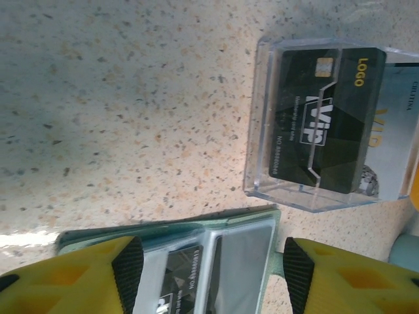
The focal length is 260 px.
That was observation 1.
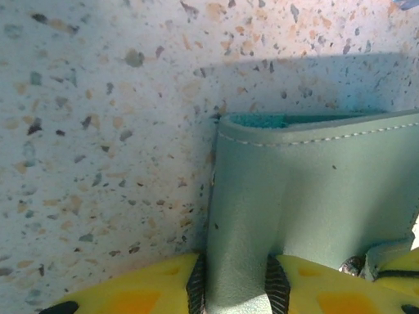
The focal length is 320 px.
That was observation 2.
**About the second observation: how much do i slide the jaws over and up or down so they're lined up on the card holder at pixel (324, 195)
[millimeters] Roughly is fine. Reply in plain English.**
In the plane normal to the approach direction, the tool must move to align with the card holder at pixel (324, 195) by 23 mm to the right and 24 mm up.

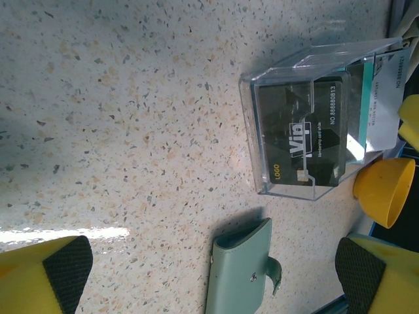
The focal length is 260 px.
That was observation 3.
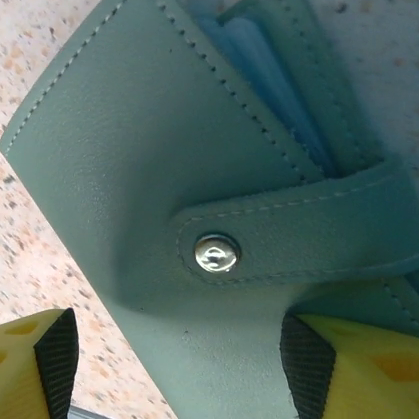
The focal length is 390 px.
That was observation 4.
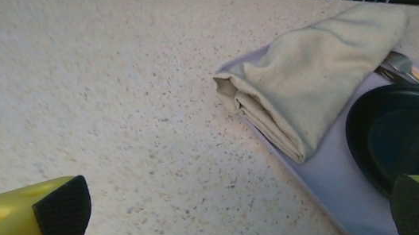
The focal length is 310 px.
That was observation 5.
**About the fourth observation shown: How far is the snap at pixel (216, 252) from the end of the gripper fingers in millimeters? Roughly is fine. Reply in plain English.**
From the end effector fingertips to the snap at pixel (216, 252) it is 23 mm.

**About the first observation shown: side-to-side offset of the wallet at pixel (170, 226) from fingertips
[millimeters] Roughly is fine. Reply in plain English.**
Compared with the fingertips, the wallet at pixel (170, 226) sits off to the side by 26 mm to the left.

